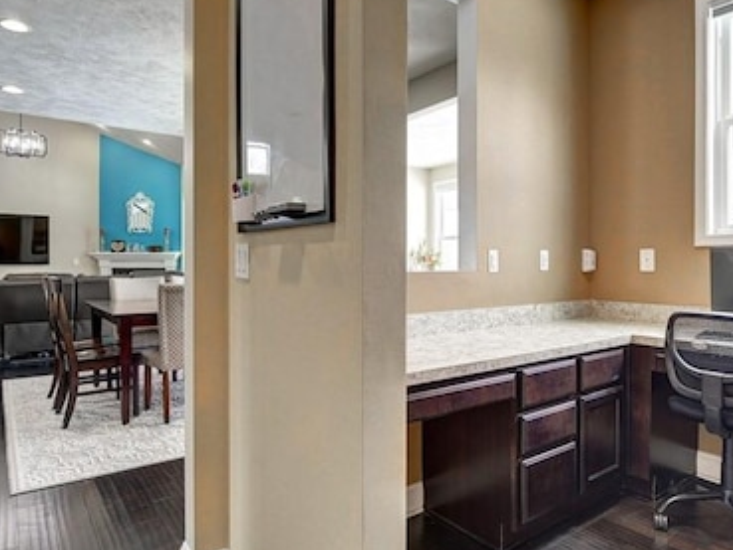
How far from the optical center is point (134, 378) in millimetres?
4052

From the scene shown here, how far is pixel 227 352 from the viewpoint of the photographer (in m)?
1.88

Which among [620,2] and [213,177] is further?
[620,2]

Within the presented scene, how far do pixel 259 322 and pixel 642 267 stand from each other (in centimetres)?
234

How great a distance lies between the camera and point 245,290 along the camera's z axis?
1748 millimetres

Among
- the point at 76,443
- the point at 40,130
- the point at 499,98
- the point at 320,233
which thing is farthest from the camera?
the point at 40,130

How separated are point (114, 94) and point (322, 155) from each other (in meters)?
5.12

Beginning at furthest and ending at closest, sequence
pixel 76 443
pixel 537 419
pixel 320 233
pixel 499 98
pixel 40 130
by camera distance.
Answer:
pixel 40 130 → pixel 76 443 → pixel 499 98 → pixel 537 419 → pixel 320 233

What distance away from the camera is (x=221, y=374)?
188 centimetres

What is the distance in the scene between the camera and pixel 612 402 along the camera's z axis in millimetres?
2410

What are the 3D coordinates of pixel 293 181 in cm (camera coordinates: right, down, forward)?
(-20, -26, 145)

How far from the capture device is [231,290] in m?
1.86

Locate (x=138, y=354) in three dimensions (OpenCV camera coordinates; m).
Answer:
(-1.71, 0.60, 4.10)

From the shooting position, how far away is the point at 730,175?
8.66 ft

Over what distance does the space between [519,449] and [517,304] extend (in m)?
1.01

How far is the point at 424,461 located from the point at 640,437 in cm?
105

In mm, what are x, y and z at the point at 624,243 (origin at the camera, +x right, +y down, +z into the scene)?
(1547, -189, 3050)

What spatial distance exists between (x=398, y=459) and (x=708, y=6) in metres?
2.88

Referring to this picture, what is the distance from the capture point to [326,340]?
1301mm

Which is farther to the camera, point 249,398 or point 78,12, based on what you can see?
point 78,12

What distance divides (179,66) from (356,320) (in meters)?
4.30

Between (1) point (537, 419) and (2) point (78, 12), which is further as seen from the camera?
(2) point (78, 12)

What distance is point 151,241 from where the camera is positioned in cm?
1028
